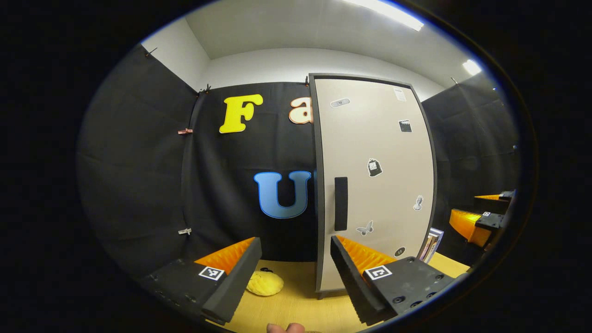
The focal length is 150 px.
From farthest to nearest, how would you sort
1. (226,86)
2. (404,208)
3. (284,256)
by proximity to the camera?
(226,86) → (284,256) → (404,208)

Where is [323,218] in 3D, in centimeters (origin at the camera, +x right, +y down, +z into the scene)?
(7.0, 14.1, 34.1)

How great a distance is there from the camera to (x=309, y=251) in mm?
758

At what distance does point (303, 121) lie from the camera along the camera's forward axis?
86.4 cm

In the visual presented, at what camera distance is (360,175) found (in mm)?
333

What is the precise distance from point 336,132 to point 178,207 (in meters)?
0.942

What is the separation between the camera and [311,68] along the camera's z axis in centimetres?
94.0

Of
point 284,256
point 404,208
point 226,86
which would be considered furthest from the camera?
point 226,86

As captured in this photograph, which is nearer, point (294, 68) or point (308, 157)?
point (308, 157)

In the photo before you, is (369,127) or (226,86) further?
(226,86)

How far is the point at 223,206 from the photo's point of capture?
2.537 ft

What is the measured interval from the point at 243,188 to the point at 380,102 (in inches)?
30.85

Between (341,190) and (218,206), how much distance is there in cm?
74.6

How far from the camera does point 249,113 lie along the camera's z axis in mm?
849

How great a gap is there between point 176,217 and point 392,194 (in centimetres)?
103.5

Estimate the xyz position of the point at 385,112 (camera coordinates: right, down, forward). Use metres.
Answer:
(0.259, -0.180, 0.337)

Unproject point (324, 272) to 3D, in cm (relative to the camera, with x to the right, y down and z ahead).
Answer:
(8.9, 35.5, 33.2)

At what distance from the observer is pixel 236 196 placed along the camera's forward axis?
2.580ft

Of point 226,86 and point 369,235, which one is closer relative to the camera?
point 369,235

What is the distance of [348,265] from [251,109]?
977 mm

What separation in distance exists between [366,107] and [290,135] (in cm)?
54.4

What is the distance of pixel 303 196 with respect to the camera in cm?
78.3

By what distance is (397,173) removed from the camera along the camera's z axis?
322mm
